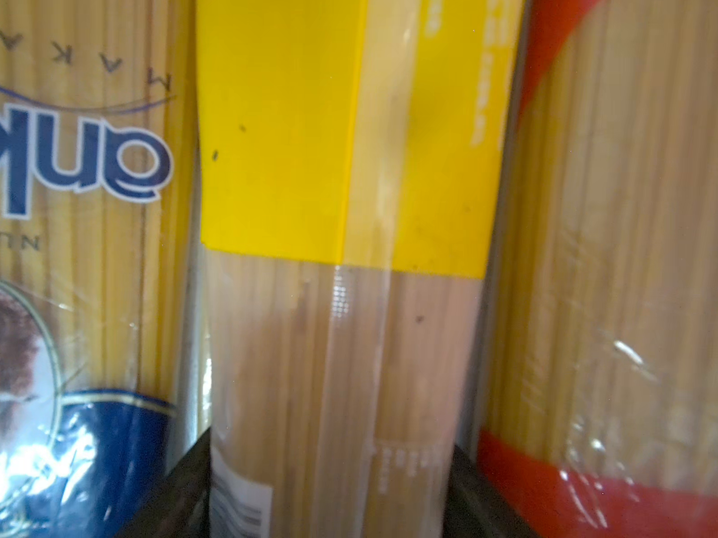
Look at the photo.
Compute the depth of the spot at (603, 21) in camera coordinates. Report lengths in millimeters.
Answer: ~72 mm
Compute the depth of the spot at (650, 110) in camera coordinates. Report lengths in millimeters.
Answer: ~72 mm
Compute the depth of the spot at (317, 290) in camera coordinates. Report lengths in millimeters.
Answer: ~64 mm
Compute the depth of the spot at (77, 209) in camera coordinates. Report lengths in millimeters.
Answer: ~64 mm
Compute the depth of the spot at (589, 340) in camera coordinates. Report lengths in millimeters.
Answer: ~77 mm
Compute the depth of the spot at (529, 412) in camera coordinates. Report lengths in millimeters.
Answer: ~80 mm
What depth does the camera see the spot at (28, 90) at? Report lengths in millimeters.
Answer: ~58 mm
